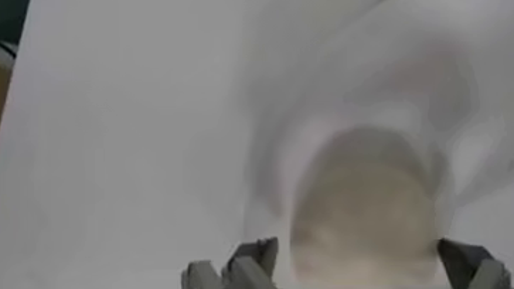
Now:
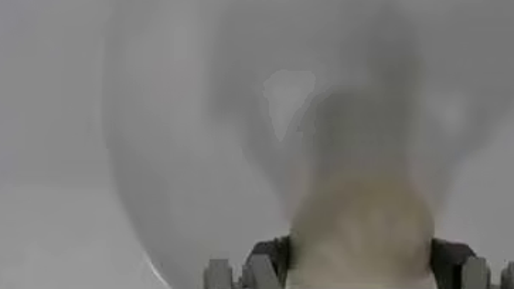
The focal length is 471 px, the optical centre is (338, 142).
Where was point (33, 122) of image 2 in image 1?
[175, 266]
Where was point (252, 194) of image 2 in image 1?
out of view
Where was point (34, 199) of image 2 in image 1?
out of view
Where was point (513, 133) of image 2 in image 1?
out of view
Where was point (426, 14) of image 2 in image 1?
out of view
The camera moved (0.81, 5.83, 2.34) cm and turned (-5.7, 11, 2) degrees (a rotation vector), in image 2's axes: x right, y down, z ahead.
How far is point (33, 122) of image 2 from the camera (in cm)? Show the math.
In image 1: (175, 266)
Lens distortion: small
Without the rotation = (175, 266) rotated by (5.7, -11, -2) degrees = (74, 233)
Disparity in y = 233 - 122 = 111 px
Pixels from centre = 233 - 142 = 91 px
Depth = (focal length * move down - pixels from centre * move ahead) / disparity = (471 * 5.83 - 91 * 2.34) / 111 = (2745.93 - 212.94) / 111 = 2532.99 / 111 = 22.8 cm
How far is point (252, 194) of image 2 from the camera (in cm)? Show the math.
In image 1: out of view, so can't triangulate
Estimated depth ~ 24.1 cm
